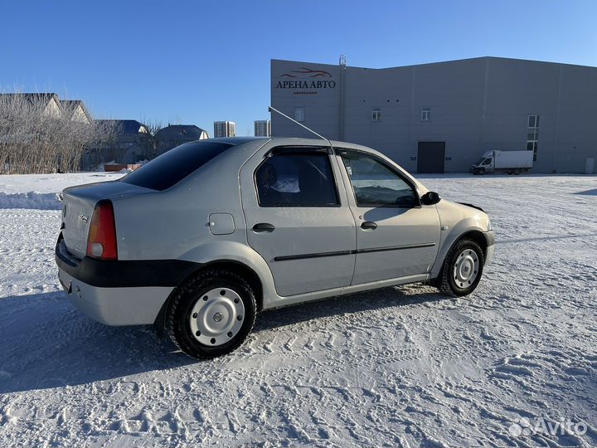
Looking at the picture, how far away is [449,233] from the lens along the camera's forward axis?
4.72m

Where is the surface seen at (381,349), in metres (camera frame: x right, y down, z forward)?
(0.68, 1.03, 3.64)

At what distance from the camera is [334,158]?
4102 mm

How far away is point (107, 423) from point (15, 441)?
47 centimetres

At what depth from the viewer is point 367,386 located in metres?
3.07

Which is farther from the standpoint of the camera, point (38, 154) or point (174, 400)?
point (38, 154)

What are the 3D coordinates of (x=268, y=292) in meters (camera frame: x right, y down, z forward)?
(-0.25, 0.56, 3.64)

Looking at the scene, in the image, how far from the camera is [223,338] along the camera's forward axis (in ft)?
11.4

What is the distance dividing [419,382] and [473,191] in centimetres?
2025

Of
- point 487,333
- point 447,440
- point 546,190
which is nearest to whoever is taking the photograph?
point 447,440

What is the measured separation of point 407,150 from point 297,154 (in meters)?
42.3

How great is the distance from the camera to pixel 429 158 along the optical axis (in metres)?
44.4

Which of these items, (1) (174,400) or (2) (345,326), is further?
(2) (345,326)

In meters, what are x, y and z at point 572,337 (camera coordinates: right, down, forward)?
(2.39, 0.99, 3.87)

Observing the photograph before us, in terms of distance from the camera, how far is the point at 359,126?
44.0m

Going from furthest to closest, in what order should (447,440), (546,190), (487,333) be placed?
(546,190), (487,333), (447,440)

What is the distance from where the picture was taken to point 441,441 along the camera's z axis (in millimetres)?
2475

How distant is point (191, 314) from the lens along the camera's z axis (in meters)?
3.31

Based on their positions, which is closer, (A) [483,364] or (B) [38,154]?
(A) [483,364]

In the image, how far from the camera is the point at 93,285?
308cm

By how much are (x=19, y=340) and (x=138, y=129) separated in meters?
69.3

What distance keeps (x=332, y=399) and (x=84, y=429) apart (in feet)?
4.95

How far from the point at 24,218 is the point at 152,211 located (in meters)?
8.15
